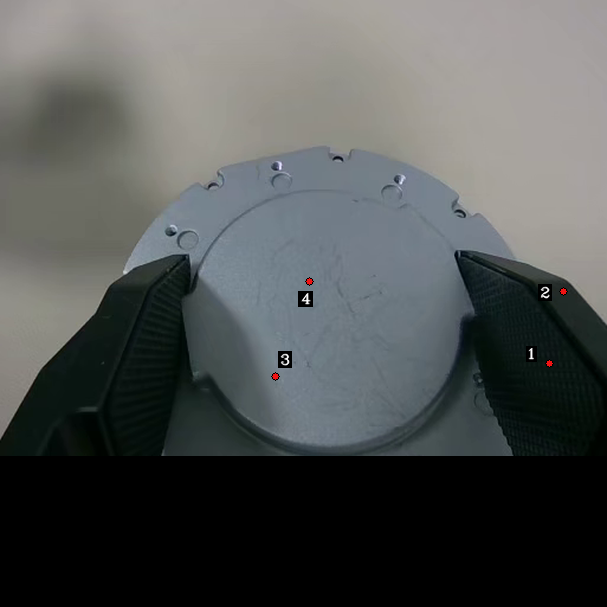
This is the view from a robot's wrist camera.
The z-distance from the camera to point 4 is 9.4 cm.
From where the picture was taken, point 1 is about 7.0 cm away.
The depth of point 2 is 7.5 cm.
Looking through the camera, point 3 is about 8.5 cm away.
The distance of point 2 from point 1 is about 1.2 cm.
